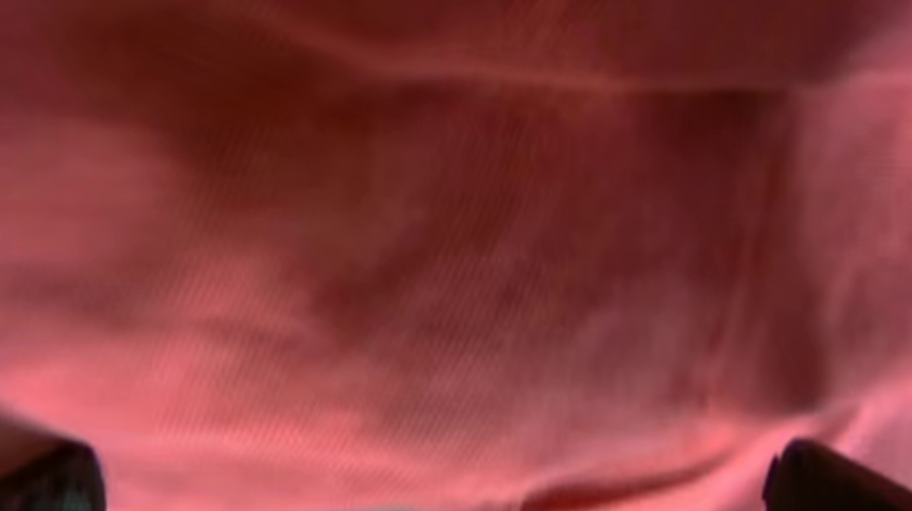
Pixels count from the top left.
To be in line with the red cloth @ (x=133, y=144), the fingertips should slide 0.033 metres to the left.
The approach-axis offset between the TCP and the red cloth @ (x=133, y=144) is 0.005 metres.
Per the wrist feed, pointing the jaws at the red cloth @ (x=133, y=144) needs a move up.
